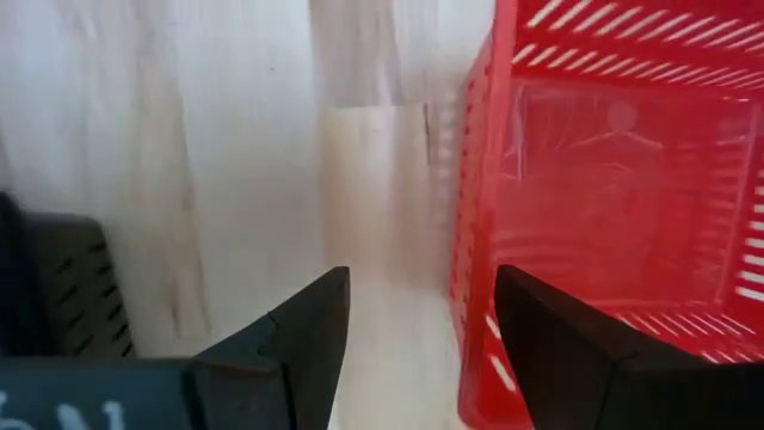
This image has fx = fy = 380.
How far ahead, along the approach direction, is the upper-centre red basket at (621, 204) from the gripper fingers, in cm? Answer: 5.5 centimeters.
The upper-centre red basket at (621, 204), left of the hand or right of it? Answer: Right.
